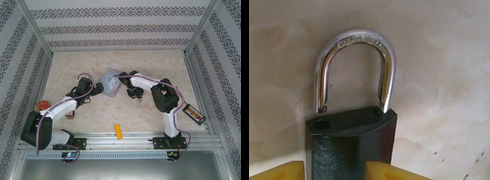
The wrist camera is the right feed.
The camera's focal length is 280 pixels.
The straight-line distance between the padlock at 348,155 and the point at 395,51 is 39 mm.
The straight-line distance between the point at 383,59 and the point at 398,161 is 53 mm.
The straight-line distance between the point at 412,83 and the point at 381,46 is 24 mm.
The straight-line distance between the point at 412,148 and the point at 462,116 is 27 mm.
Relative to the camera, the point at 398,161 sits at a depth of 128 mm.
